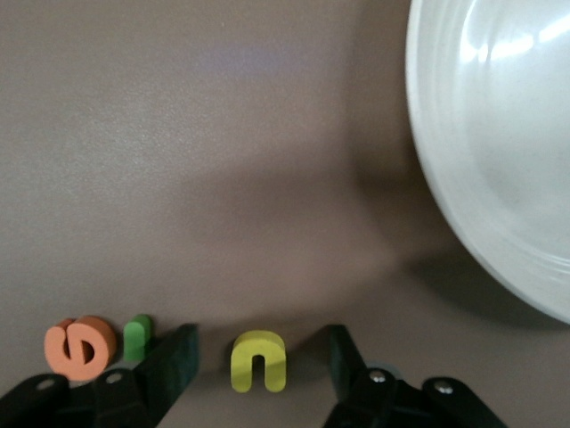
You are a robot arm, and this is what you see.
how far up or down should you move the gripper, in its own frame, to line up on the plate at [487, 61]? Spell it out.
twelve centimetres up

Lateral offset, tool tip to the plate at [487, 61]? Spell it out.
nine centimetres to the right

